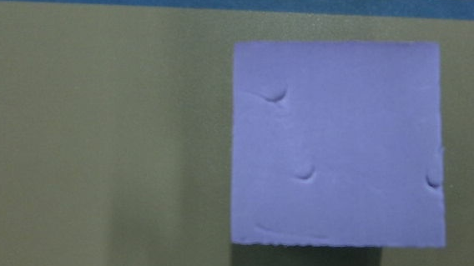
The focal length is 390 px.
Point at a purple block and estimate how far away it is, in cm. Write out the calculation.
Pixel: (337, 143)
Opposite edges: (233, 144), (441, 144)
Span in the image = 441 - 233 = 208 px
Actual span ≈ 6.0 cm
Depth = focal length * actual span / span in the image = 390 * 6.0 / 208 = 11.2 cm
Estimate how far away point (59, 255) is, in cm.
17.4
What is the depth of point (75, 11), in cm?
18.0
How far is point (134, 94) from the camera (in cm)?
17.7
